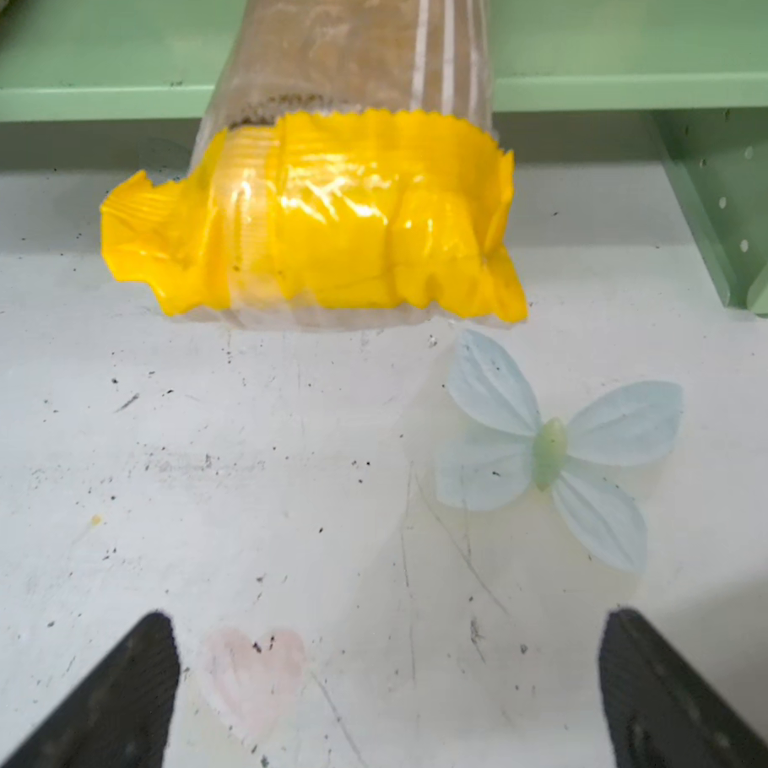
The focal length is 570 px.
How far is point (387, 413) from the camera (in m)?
0.251
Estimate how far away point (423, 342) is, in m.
0.272
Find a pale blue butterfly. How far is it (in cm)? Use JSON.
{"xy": [550, 451], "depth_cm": 24.0}
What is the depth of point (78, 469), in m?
0.238
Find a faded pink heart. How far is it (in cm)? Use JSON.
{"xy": [251, 667], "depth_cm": 19.6}
